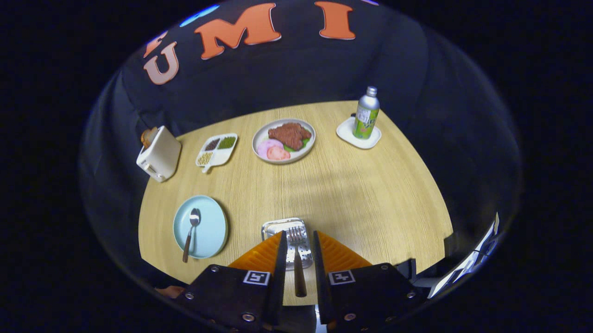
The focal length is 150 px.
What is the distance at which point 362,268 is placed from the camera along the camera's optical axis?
0.216ft

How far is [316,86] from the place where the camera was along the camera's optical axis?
0.593 meters

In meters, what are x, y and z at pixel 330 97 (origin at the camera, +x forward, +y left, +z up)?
(0.657, -0.147, 0.427)

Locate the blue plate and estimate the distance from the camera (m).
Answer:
[210, 231], 0.325 m

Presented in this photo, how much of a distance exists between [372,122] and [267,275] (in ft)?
1.472

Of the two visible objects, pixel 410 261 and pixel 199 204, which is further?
pixel 199 204

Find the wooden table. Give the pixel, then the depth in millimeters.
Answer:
(361, 194), 346 millimeters

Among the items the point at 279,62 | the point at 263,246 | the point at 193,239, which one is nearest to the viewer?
the point at 263,246

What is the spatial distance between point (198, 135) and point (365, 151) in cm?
77.3

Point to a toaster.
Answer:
[160, 154]

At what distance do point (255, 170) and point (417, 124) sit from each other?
0.874 metres

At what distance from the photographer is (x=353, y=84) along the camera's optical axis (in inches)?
22.74

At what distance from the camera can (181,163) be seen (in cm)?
52.2

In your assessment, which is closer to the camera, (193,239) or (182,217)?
(193,239)

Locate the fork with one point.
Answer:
(296,259)

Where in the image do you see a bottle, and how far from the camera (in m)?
(366, 114), 0.355 m

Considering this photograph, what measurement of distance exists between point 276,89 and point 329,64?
0.912 feet

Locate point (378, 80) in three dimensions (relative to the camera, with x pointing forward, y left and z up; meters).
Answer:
(0.529, -0.378, 0.514)

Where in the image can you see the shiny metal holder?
[277, 227]

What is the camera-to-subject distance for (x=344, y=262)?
8.2cm

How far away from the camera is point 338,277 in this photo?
6.1 centimetres

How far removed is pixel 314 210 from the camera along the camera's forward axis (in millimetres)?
340

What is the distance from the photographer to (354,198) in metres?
0.343
